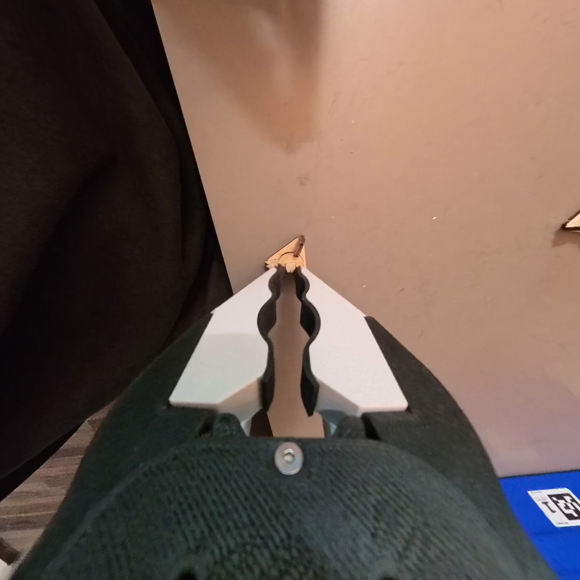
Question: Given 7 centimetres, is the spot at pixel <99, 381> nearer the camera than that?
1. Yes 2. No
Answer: 2

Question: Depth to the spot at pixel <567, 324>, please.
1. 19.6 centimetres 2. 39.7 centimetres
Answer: 1

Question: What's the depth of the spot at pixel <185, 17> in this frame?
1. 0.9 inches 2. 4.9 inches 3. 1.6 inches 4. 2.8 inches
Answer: 2

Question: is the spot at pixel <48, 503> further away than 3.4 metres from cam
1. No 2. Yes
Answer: 1

